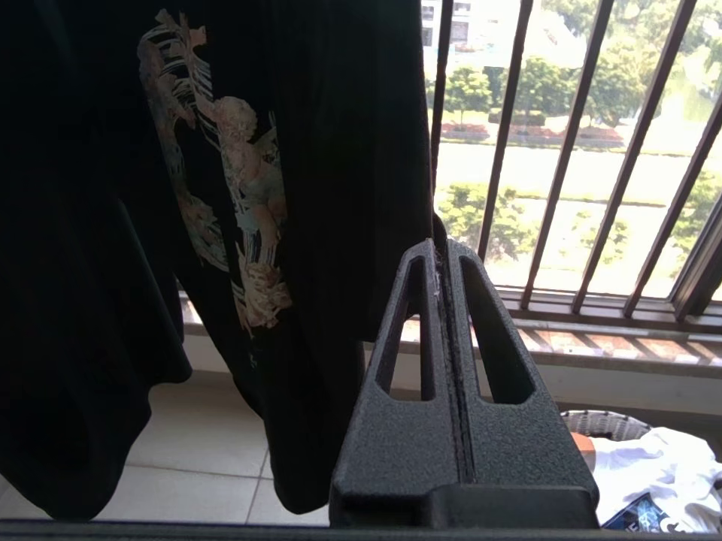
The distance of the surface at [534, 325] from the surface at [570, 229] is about 26.7 cm.
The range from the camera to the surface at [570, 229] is 114.1 cm.
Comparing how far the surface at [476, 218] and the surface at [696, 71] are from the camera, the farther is the surface at [476, 218].
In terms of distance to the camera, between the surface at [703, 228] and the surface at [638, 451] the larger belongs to the surface at [703, 228].
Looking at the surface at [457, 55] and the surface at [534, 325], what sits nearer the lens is the surface at [457, 55].
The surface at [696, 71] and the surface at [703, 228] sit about 39.6 cm from each other.
